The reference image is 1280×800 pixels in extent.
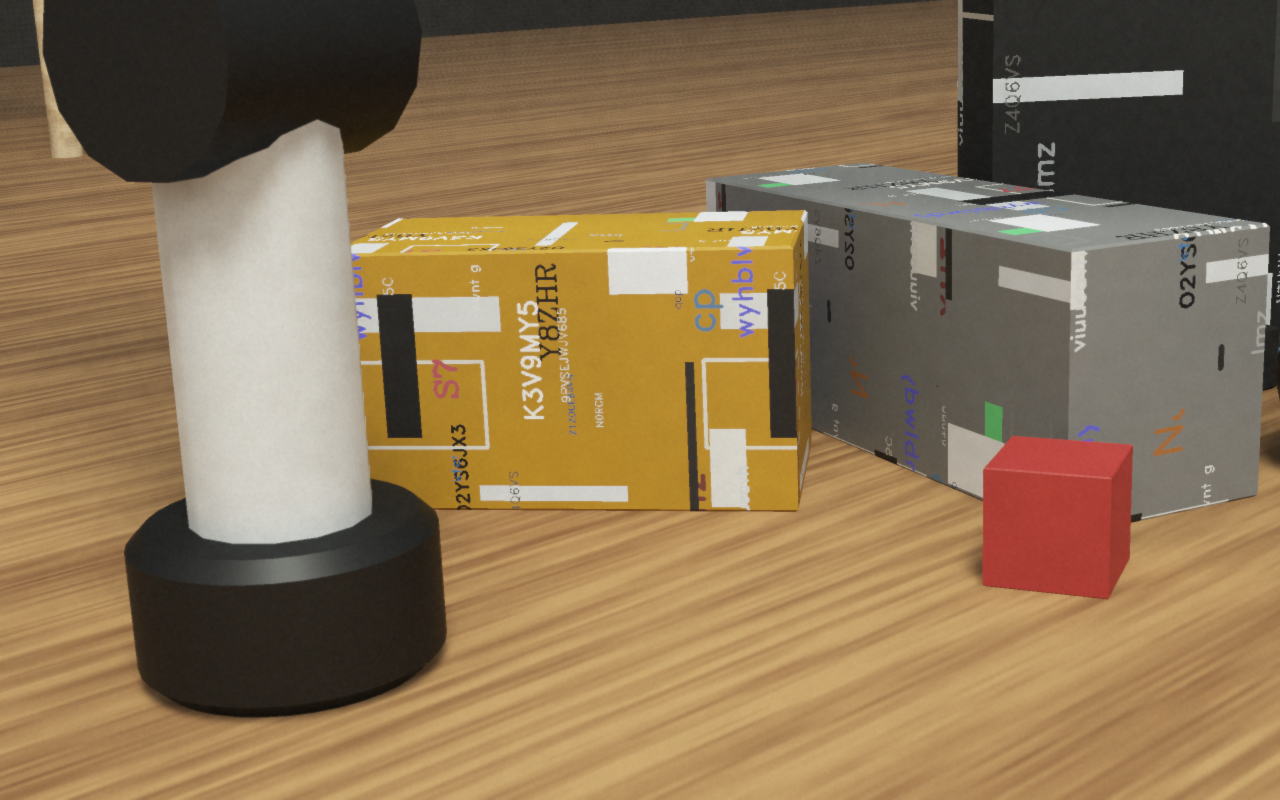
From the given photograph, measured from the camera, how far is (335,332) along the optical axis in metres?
0.37

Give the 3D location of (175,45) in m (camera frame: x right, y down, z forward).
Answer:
(-0.089, -0.068, 0.333)

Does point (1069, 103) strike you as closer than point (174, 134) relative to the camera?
No

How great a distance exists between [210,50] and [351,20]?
3.6cm

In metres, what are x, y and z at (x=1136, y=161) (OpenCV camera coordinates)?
(0.171, -0.082, 0.599)

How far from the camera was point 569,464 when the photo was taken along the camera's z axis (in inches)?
19.45

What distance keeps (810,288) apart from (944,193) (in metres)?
0.05

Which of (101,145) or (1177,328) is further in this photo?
(1177,328)

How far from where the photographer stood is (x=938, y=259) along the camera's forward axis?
0.49 meters

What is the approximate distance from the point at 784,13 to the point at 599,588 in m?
4.67

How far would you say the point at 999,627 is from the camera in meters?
0.40

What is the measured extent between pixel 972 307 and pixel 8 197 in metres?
1.02

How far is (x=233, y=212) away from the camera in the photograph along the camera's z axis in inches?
13.85

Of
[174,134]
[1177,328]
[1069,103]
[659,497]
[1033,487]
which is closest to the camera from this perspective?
[174,134]

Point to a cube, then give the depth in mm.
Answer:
(1057, 516), 413 mm

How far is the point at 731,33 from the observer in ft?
12.26

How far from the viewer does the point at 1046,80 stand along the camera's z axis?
59.0 cm

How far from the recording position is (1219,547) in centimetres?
44.5
